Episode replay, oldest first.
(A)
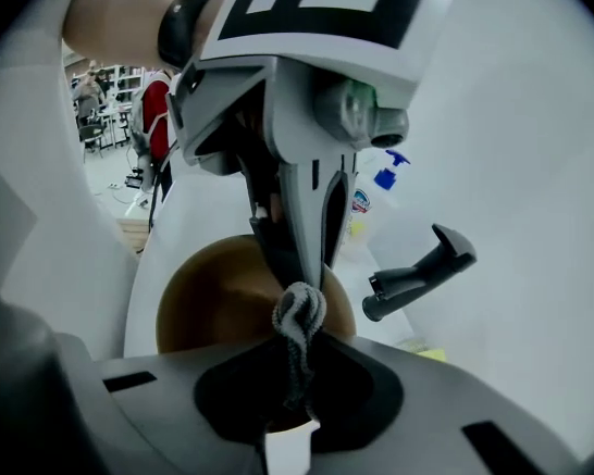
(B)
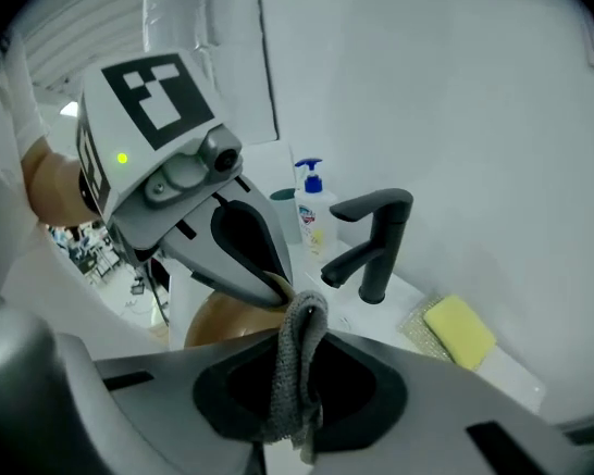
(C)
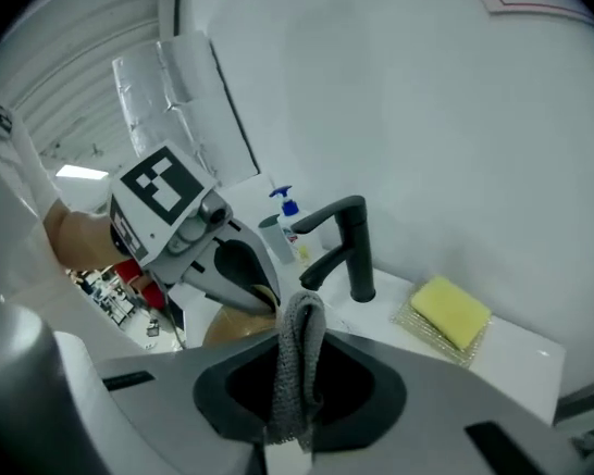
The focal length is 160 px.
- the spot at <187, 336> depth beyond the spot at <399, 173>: 100 millimetres
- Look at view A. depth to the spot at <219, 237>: 245 millimetres
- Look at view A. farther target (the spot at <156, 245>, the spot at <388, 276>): the spot at <156, 245>
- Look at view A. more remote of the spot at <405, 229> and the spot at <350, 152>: the spot at <405, 229>
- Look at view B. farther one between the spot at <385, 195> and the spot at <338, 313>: the spot at <338, 313>
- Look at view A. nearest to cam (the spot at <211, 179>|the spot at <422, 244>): the spot at <422, 244>
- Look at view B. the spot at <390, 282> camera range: 263 millimetres
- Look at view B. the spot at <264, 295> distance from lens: 117 millimetres
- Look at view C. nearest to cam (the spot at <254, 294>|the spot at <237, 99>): the spot at <254, 294>
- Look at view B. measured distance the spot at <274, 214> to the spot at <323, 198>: 140 millimetres
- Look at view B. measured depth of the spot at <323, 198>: 270 millimetres
